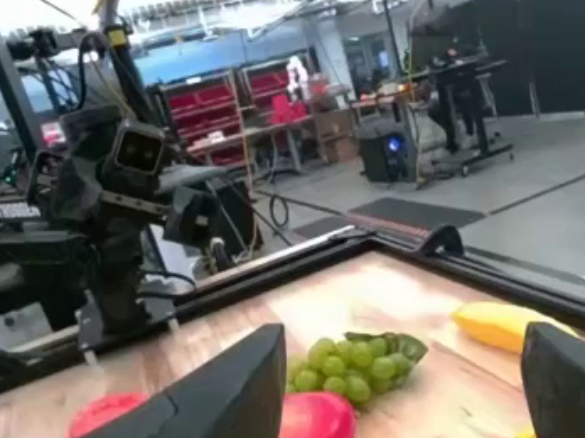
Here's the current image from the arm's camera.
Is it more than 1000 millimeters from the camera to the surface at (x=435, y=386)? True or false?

False

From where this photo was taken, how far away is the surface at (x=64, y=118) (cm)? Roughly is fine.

Approx. 63 centimeters

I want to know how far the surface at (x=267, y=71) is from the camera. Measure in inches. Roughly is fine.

Approx. 201 inches

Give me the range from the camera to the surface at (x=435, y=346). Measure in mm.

Approx. 488 millimeters

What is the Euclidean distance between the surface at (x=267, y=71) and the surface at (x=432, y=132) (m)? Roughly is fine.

Approx. 1.62 meters

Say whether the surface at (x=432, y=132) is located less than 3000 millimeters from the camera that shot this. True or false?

False

